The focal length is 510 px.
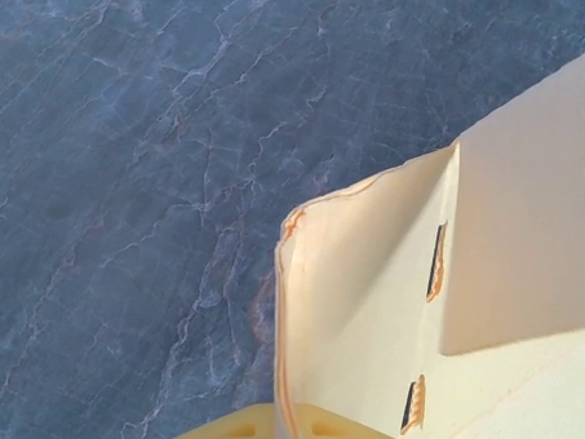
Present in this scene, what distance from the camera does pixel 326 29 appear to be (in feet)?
0.965

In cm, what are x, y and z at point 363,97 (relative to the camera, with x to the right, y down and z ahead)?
(3.8, -6.6, 27.8)

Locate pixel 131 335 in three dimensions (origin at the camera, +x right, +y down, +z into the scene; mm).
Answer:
(-76, 54, 233)

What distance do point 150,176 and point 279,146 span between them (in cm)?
6.9

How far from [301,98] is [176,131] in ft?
0.228

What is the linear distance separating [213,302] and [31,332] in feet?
0.288

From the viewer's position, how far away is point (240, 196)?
0.258 meters

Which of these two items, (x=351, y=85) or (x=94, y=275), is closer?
(x=94, y=275)

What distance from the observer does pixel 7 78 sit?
285 millimetres

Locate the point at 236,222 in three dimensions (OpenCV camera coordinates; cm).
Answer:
(-2.8, 0.2, 25.3)

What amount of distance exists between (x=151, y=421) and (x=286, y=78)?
0.618 feet

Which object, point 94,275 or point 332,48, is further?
point 332,48

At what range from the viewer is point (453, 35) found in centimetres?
29.2

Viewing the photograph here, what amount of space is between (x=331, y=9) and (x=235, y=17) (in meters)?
0.056

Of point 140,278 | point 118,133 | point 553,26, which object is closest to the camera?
point 140,278

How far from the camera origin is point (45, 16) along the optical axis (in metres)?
0.301

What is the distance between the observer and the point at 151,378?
0.226m

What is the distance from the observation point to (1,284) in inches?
9.55

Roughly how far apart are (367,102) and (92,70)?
155 mm

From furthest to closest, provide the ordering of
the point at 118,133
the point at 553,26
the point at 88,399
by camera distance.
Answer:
the point at 553,26 > the point at 118,133 > the point at 88,399

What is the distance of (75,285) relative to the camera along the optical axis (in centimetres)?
24.2

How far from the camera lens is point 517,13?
297mm

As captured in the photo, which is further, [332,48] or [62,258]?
[332,48]
